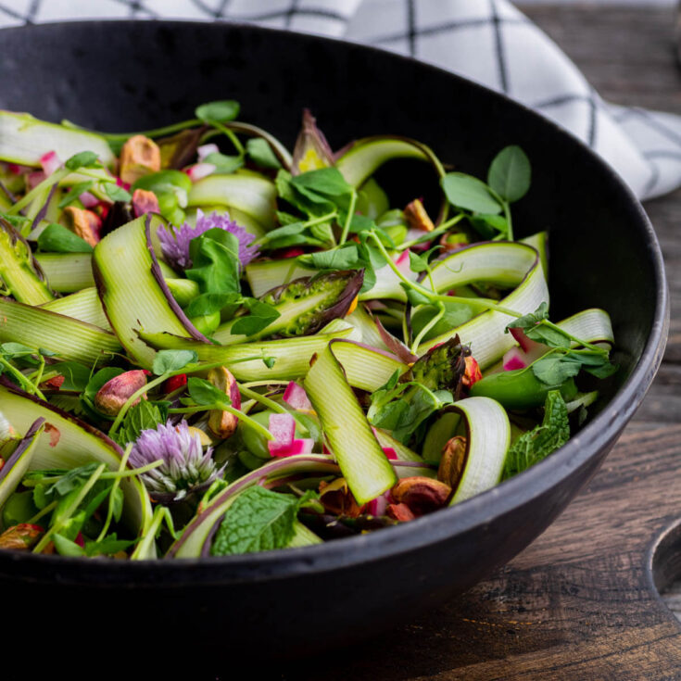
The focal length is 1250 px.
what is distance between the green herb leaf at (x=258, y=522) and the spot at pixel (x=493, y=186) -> 0.182 m
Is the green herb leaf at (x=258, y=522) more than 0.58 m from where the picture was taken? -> no
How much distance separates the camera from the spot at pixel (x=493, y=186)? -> 0.440 m
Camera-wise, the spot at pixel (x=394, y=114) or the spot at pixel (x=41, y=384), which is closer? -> the spot at pixel (x=41, y=384)
